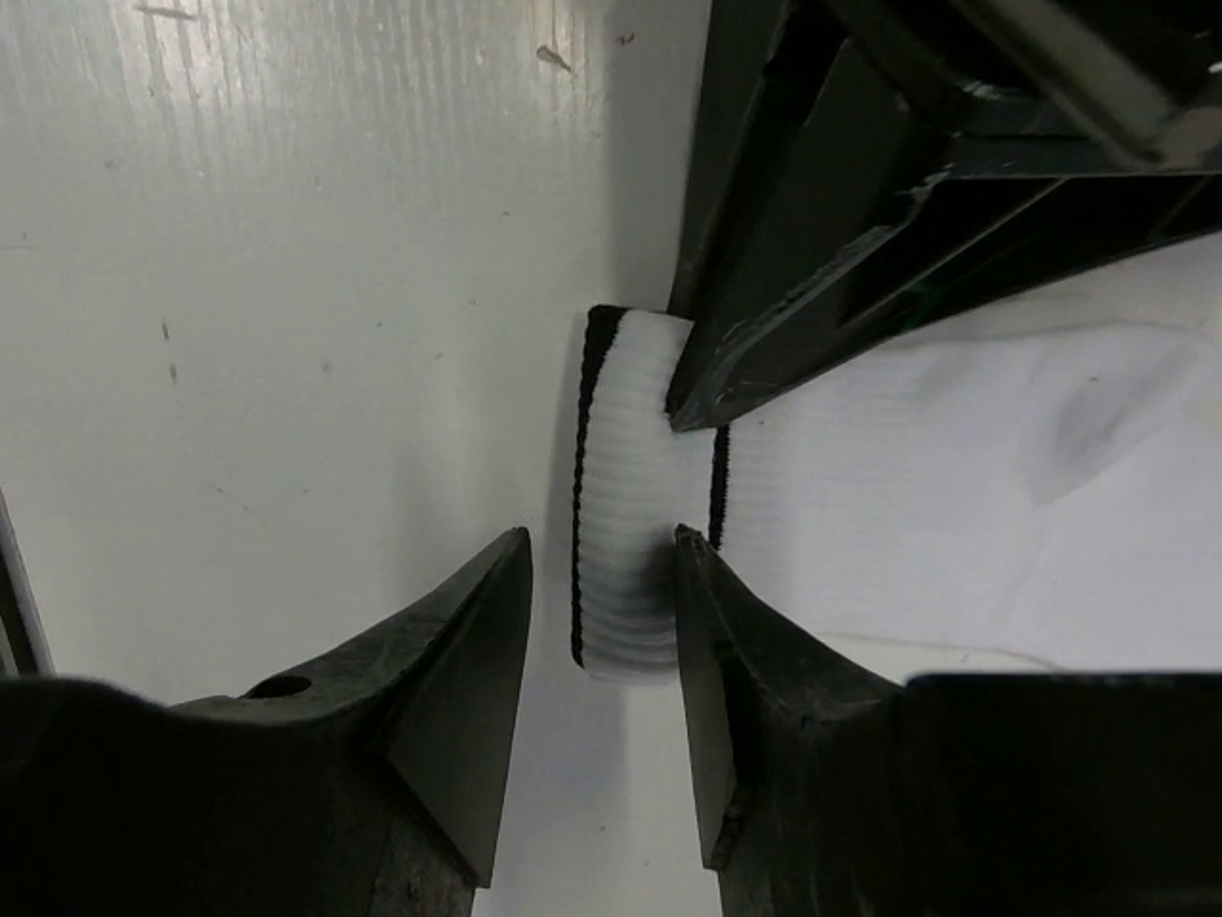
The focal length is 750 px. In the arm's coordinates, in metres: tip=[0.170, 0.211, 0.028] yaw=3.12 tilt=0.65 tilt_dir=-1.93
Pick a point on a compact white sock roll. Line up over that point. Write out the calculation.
Compact white sock roll: pixel (892, 491)
Spot straight below the gripper: (587, 526)
Offset right in the picture: about 0.078 m
Offset up in the picture: about 0.000 m
Picture right, in the arm's axes = (cos(yaw), sin(yaw)) = (cos(3.12), sin(3.12)) = (-1.000, 0.022)
Picture up, in the arm's axes = (-sin(yaw), cos(yaw)) = (-0.022, -1.000)
Move = offset right * picture right + offset up * picture up = 0.078 * (-1.000, 0.022) + 0.000 * (-0.022, -1.000) = (-0.078, 0.002) m
Goal = tip + move = (0.170, 0.211) + (-0.078, 0.002) = (0.092, 0.213) m
Distance to move = sqrt((-0.078)^2 + 0.002^2) = 0.078 m
Lined up before the move (within 0.02 m)? 0.078 >= 0.02, so no
